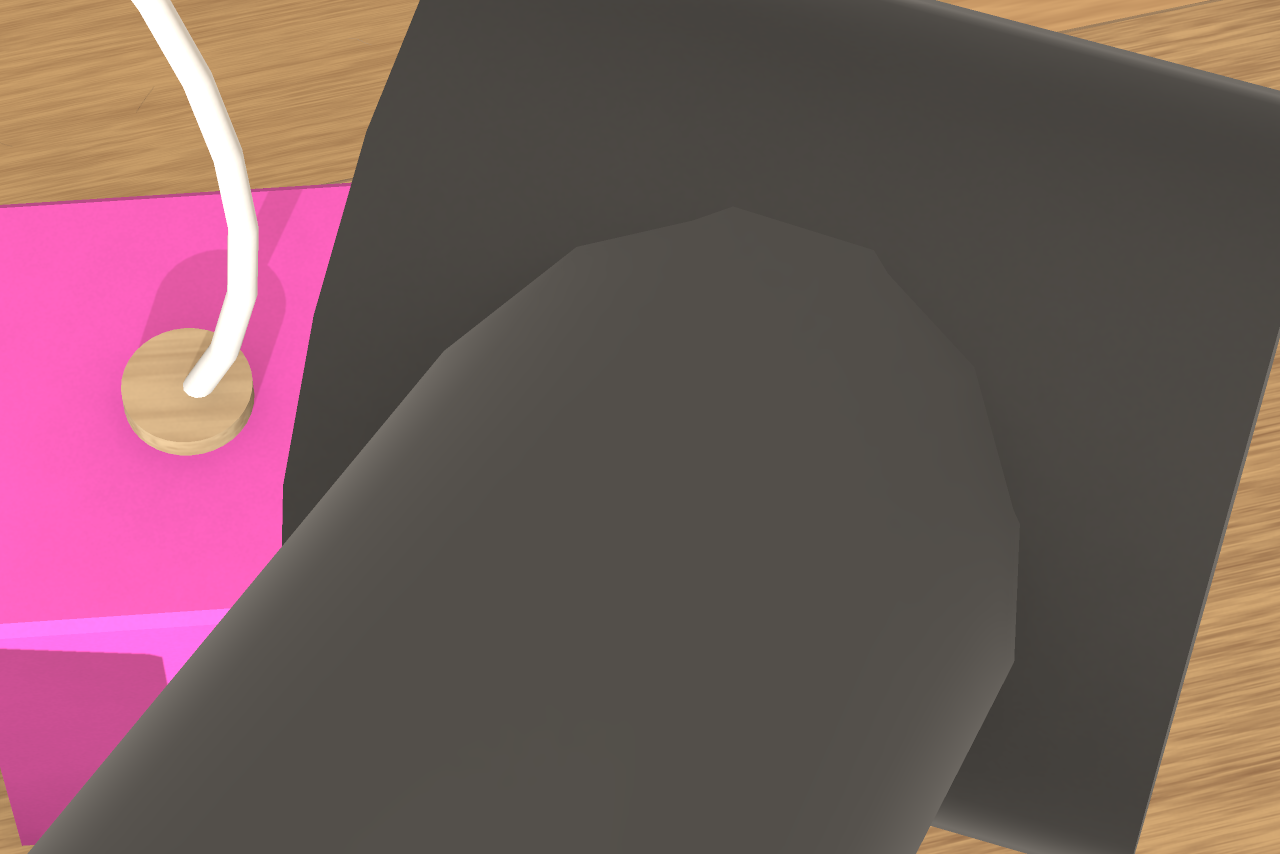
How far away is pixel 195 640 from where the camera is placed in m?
0.79

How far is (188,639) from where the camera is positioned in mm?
791

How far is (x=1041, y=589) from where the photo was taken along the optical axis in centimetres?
43.8

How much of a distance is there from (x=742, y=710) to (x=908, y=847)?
3.7cm

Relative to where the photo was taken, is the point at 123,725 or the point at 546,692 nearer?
the point at 546,692

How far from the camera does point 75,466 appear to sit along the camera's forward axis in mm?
800

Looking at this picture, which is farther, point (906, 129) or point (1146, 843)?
point (1146, 843)

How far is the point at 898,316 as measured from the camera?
43.4cm

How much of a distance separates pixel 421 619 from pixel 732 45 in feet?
0.34

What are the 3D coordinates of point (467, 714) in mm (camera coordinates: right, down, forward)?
(-14, 24, 361)

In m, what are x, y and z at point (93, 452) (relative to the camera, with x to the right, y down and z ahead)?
(-0.099, 0.005, 0.801)

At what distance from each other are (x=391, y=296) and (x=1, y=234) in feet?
1.28

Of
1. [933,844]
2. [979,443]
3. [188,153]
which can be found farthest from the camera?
[188,153]

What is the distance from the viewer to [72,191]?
146.9 centimetres

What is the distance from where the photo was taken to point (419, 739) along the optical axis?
1.169 ft

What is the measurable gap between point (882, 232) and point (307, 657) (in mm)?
96

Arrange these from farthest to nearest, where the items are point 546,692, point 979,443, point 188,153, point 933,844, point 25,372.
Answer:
point 188,153
point 933,844
point 25,372
point 979,443
point 546,692

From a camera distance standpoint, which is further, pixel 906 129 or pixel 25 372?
pixel 25 372

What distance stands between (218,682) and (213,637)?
0.82 inches

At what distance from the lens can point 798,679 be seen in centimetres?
38.6

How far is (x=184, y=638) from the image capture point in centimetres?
79.0

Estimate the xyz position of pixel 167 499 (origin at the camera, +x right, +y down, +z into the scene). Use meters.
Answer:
(-0.085, 0.013, 0.796)

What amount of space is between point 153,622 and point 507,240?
35.4cm
